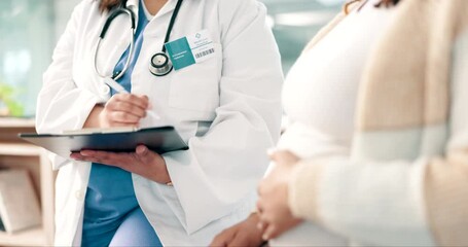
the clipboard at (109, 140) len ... 0.9 ft
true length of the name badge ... 0.3 ft
